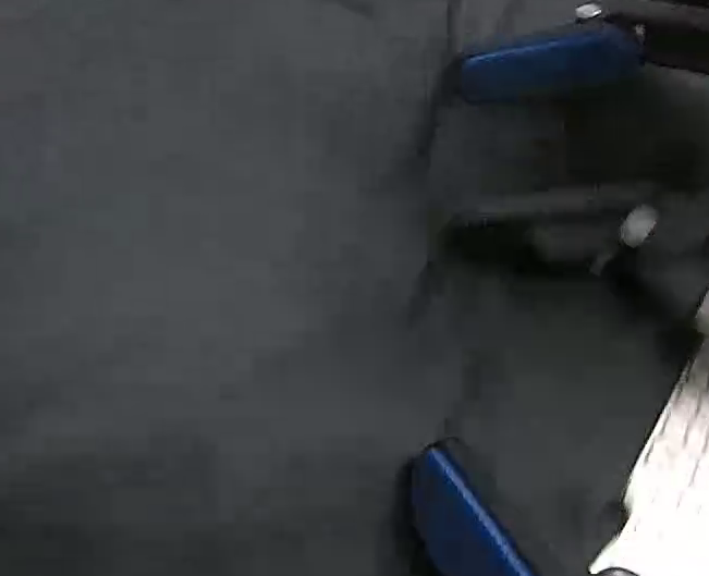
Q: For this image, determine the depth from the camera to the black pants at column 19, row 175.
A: about 13.1 centimeters
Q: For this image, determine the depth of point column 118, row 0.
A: about 16.7 centimeters
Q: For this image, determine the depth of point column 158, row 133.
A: about 15.0 centimeters
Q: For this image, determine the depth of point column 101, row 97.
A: about 14.9 centimeters
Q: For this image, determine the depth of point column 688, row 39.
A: about 15.0 centimeters
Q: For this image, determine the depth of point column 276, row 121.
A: about 16.4 centimeters
